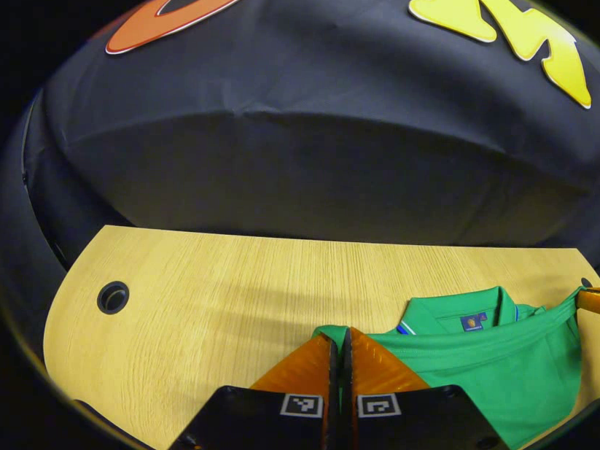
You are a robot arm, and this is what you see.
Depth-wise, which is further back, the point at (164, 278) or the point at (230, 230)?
The point at (230, 230).
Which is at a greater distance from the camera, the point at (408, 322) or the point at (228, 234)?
That's the point at (228, 234).
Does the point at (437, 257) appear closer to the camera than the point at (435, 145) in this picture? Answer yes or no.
no
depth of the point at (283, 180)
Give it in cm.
That's 25.2 cm.
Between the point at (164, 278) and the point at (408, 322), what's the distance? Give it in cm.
Roughly 27.1 cm in a straight line.
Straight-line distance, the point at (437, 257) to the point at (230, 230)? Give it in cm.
Somewhere around 28.5 cm.
